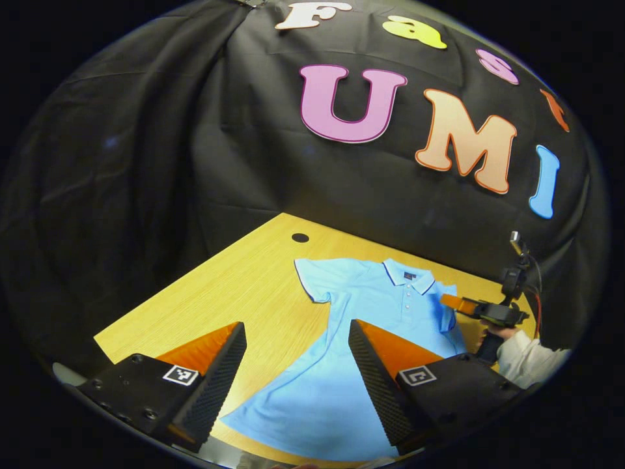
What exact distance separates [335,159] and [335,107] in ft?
0.617

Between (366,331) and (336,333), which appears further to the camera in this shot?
(336,333)

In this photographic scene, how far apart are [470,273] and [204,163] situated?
1084 mm

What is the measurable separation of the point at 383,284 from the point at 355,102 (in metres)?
0.583

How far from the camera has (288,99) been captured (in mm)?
532

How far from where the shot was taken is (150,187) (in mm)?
553

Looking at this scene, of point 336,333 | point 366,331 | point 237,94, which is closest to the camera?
point 366,331

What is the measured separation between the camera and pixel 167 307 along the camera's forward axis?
300 mm

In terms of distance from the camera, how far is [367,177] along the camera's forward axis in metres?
0.594

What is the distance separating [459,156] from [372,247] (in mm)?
430

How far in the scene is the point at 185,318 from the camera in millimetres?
293

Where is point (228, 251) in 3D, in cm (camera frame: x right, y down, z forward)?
(-21.4, 5.0, 50.2)

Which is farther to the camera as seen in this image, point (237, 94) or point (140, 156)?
point (237, 94)

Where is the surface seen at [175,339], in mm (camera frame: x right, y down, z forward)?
(-226, 198, 249)

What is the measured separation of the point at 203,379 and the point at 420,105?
711mm

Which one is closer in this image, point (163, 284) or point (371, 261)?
point (371, 261)

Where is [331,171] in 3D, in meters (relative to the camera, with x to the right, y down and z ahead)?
(0.059, -0.222, 0.621)

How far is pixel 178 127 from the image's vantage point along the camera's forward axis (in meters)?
0.550

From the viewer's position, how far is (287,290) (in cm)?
42.0

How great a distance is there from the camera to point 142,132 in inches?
17.11

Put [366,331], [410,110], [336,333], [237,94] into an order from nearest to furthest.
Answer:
1. [366,331]
2. [336,333]
3. [410,110]
4. [237,94]

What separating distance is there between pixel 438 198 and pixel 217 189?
30.22 inches

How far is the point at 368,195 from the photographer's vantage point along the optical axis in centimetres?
61.6
